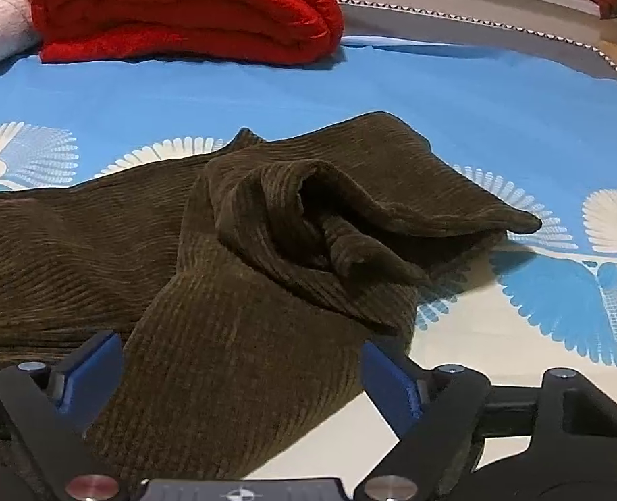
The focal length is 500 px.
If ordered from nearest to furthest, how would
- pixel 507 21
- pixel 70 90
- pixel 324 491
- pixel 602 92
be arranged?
pixel 324 491
pixel 70 90
pixel 602 92
pixel 507 21

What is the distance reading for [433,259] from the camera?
1.369 feet

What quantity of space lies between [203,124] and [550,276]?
0.483 m

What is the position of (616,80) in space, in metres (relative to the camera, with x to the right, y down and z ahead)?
(0.770, -0.396, 1.023)

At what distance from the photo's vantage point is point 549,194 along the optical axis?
58.5 cm

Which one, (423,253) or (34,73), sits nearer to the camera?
(423,253)

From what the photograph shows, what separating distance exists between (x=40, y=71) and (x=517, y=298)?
891mm

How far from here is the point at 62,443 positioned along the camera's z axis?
0.207 ft

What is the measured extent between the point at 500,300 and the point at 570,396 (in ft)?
1.211

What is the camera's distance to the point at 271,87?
792 mm

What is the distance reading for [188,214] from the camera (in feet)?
1.609

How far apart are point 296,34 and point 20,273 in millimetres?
645

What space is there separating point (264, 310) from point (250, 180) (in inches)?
4.42

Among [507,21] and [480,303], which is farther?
[507,21]

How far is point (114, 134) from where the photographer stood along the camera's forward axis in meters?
0.638

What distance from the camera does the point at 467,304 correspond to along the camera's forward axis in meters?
0.425

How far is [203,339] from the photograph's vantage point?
33.1cm

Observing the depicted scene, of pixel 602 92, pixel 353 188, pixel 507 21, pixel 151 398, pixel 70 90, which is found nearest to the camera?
pixel 151 398

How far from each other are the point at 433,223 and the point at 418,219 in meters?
0.015

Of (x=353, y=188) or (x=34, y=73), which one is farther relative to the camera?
(x=34, y=73)

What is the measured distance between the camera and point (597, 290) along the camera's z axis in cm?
44.5

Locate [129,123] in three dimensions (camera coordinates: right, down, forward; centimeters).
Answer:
(-25.0, -18.0, 66.5)

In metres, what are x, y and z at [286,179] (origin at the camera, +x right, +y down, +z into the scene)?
(-0.016, -0.053, 0.375)
